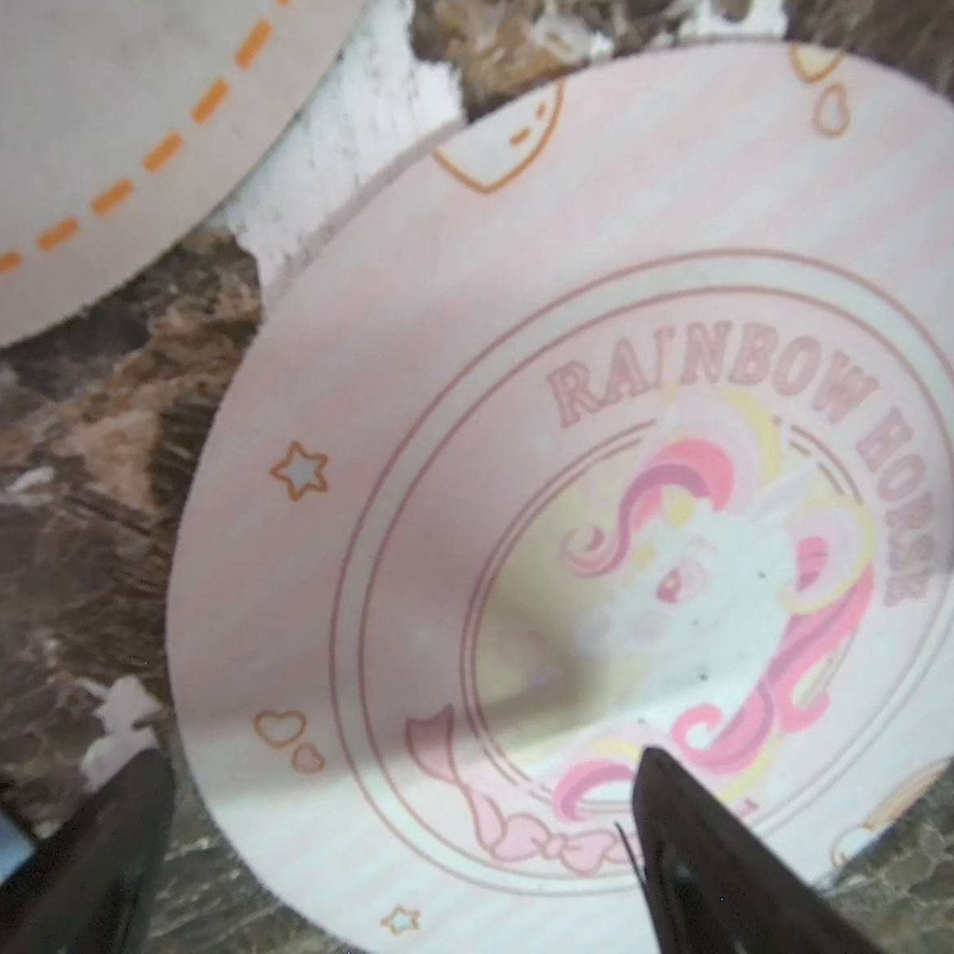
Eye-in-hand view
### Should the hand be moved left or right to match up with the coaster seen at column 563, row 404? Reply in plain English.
With the gripper as reference, the coaster seen at column 563, row 404 sits to the right.

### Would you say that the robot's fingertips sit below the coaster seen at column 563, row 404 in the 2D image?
Yes.

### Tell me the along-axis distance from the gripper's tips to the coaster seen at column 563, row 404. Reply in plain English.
Looking down the gripper's axis, the fingertips are behind the coaster seen at column 563, row 404 by 1.8cm.

